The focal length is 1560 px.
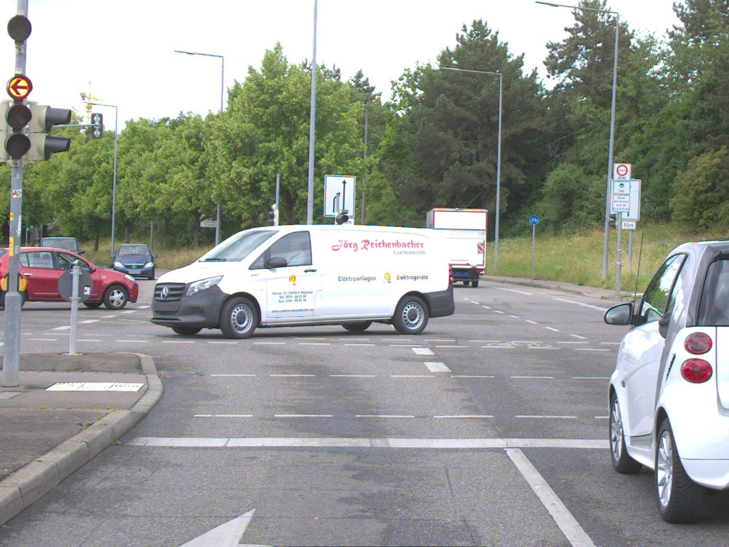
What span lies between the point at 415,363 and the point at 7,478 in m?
11.2

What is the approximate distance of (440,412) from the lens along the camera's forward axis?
1432 centimetres

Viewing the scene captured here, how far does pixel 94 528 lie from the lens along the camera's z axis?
8216 mm

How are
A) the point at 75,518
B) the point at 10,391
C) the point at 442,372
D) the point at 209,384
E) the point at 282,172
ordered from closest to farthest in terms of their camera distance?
the point at 75,518
the point at 10,391
the point at 209,384
the point at 442,372
the point at 282,172

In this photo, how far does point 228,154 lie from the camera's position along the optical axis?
7740 centimetres

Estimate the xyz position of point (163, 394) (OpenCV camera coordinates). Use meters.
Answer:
(-1.97, 1.18, 15.31)

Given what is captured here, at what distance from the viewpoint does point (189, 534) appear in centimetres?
813

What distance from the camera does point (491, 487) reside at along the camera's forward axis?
32.3 ft

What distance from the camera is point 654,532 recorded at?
27.0 ft

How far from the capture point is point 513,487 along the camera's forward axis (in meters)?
9.82

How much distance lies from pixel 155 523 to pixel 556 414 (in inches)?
252

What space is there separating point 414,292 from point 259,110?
45757 mm

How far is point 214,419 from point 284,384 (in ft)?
11.2

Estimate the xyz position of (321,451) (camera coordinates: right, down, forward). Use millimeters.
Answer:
(-315, 1299, 11438)

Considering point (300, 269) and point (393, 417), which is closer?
point (393, 417)

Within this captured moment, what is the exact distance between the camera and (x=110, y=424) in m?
12.0

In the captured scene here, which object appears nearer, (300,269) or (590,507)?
(590,507)

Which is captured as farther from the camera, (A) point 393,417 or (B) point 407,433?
(A) point 393,417

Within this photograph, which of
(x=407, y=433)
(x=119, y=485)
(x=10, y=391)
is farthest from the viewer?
(x=10, y=391)

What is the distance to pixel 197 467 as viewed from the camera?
10781 mm

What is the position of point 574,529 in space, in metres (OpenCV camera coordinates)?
(1.11, 1.35, 8.30)

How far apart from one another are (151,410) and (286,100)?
187 feet

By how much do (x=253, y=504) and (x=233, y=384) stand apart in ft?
25.5
